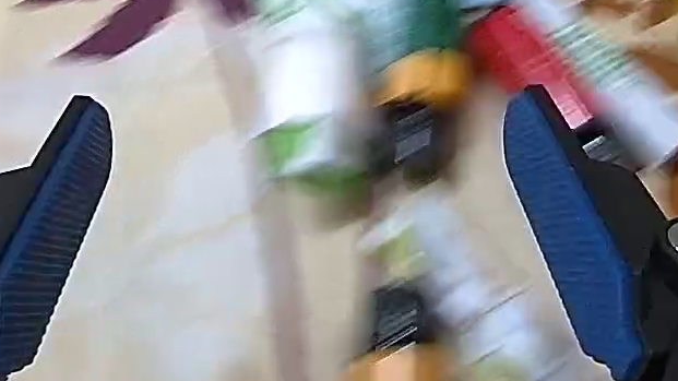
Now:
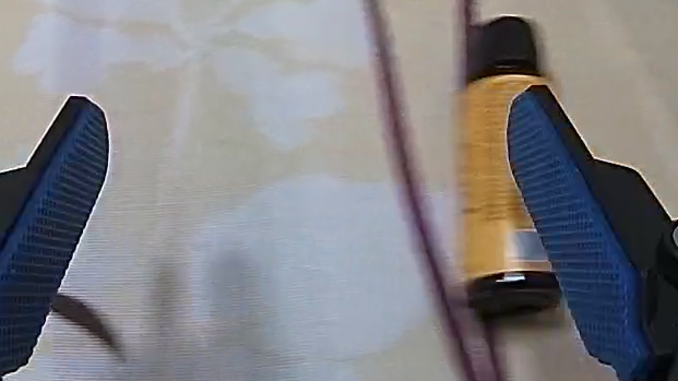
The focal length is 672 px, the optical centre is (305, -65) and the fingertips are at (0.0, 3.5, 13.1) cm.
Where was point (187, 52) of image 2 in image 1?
[98, 298]
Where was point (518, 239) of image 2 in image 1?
out of view
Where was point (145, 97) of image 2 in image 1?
[62, 340]
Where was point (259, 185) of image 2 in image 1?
out of view
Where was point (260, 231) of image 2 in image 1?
out of view
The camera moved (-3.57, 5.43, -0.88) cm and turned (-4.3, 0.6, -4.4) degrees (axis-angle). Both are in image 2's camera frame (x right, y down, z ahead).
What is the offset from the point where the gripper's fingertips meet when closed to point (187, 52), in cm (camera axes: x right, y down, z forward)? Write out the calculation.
Match in image 1: (98, 298)
Lens distortion: too large to triangulate
Estimated depth ~ 18.1 cm
Right of the camera = (x - centre x) * depth / focal length = (187 - 305) * 18.1 / 672 = -3.2 cm
Down from the camera = (y - centre y) * depth / focal length = (52 - (-65)) * 18.1 / 672 = 3.2 cm
From the fingertips = (right, down, depth) - fingertips = (-3.2, 3.2, 18.1) - (0.0, 3.5, 13.1) = (-3.2, -0.3, 5.0) cm
Between the fingers? no
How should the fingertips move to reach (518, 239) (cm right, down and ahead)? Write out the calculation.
Match in image 1: out of view, so can't triangulate
Estimated depth ~ 11.8 cm
Right of the camera ~ 4.2 cm
Down from the camera ~ 6.0 cm
From the fingertips = (right, down, depth) - fingertips = (4.2, 6.0, 11.8) - (0.0, 3.5, 13.1) = (4.2, 2.5, -1.3) cm
Between the fingers? no
